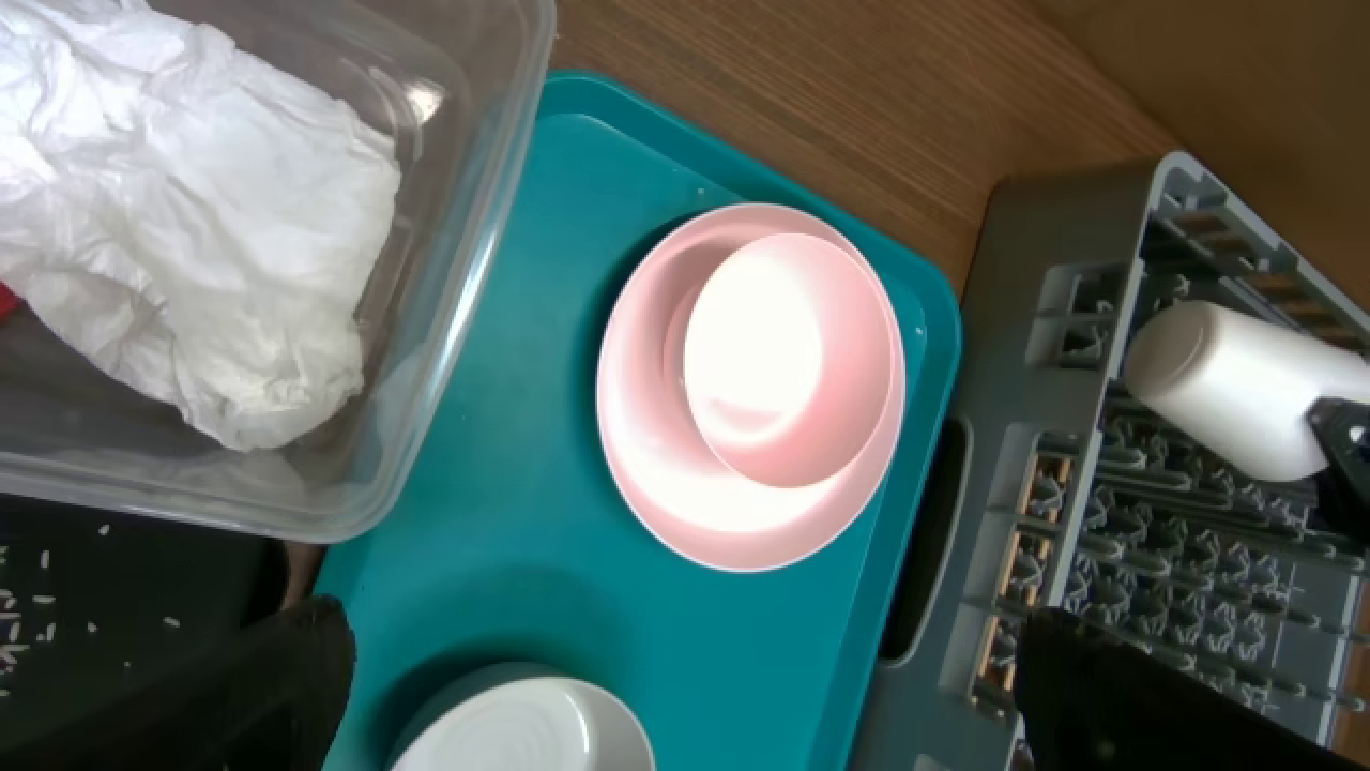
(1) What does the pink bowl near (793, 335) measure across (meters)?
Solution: Just about 0.11 m.
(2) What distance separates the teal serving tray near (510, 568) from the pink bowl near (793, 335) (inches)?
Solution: I'd say 7 in.
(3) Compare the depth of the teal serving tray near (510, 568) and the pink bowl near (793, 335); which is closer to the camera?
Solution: The teal serving tray.
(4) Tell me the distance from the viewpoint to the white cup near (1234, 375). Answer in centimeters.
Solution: The white cup near (1234, 375) sits about 33 cm away.
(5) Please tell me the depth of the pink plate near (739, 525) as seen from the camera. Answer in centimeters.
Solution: Around 37 cm.
